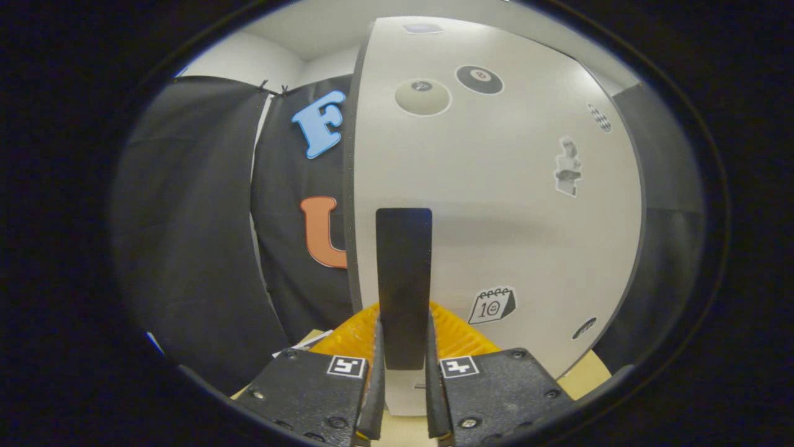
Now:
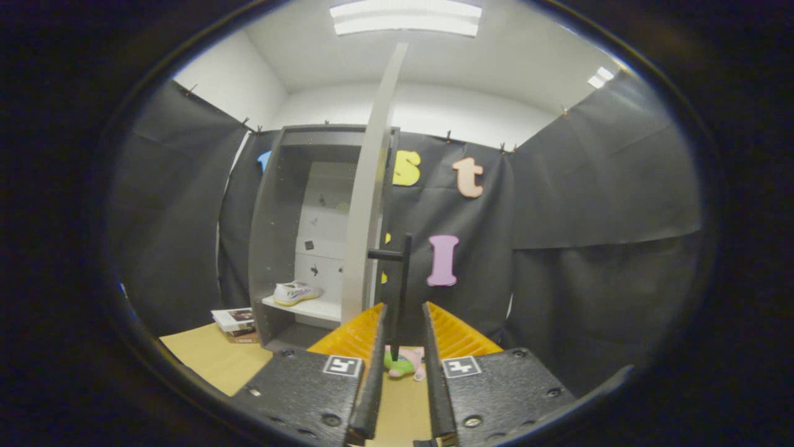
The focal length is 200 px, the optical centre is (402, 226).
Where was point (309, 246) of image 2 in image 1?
hidden
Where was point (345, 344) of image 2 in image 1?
on the gripper
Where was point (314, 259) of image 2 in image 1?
hidden
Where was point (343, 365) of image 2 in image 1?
on the gripper
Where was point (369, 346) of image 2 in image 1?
on the gripper
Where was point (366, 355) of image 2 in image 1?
on the gripper
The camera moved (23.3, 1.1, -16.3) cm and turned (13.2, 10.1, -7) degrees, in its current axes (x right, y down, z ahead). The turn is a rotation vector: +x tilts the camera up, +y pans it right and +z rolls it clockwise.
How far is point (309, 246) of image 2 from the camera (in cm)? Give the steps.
Match in image 1: hidden, so can't triangulate
Depth ≈ 72.7 cm
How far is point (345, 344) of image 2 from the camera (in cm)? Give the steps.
Match in image 1: it moves with the camera, so can't triangulate
Depth ≈ 8.4 cm
